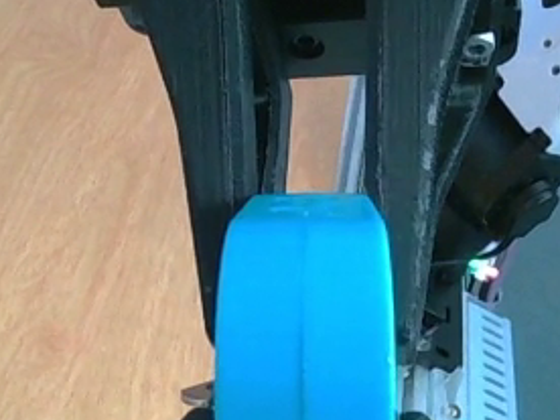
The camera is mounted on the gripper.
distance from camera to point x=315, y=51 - 169 millimeters
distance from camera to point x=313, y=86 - 672 millimeters
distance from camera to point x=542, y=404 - 555 millimeters
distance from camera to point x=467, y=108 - 149 millimeters
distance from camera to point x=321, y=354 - 72 millimeters
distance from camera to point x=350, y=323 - 73 millimeters
